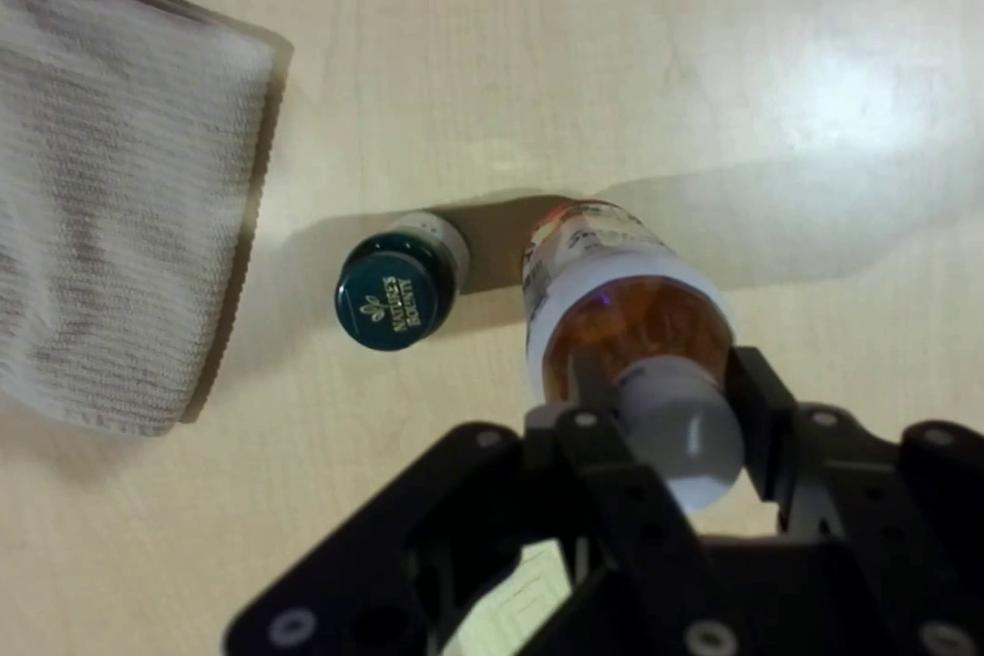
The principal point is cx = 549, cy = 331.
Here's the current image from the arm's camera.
<question>in camera coordinates (x forward, y left, z up), what is the position of the bigger bottle? use centimetres.</question>
<answer>(19.2, -2.0, 0.9)</answer>
